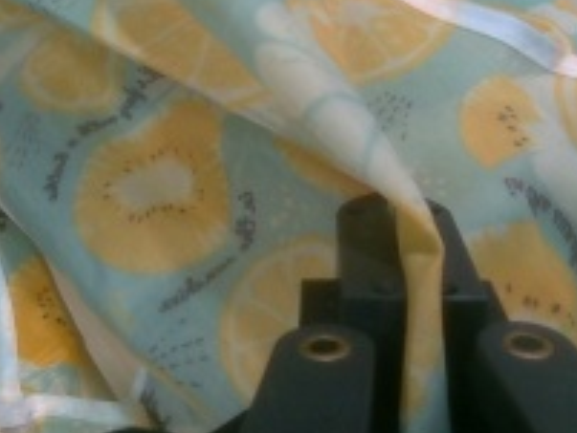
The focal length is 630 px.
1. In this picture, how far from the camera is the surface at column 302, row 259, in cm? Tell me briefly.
The camera is separated from the surface at column 302, row 259 by 12.7 cm.
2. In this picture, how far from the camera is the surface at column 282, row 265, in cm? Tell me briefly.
The camera is separated from the surface at column 282, row 265 by 13.1 cm.
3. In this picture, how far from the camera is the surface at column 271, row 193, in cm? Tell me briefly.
The camera is separated from the surface at column 271, row 193 by 13.6 cm.
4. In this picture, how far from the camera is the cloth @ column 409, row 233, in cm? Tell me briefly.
The camera is separated from the cloth @ column 409, row 233 by 8.9 cm.
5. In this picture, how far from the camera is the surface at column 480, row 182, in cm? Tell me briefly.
The camera is separated from the surface at column 480, row 182 by 13.6 cm.
